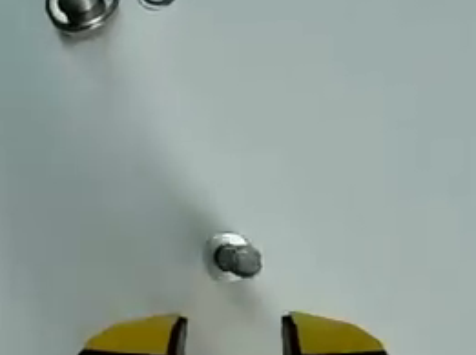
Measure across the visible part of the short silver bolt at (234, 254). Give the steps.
True span: about 2.3 cm
Edge pixels: (208, 254), (261, 254)
Span in the image = 261 - 208 = 53 px
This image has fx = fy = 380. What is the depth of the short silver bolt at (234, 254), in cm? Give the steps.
Depth = focal length * true span / span in the image = 380 * 2.3 / 53 = 16.5 cm
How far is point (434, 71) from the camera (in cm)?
19.1
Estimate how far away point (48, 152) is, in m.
0.171
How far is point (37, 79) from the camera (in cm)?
17.9
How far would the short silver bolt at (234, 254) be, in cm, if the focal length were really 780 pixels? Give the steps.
Depth = focal length * true span / span in the image = 780 * 2.3 / 53 = 33.8 cm
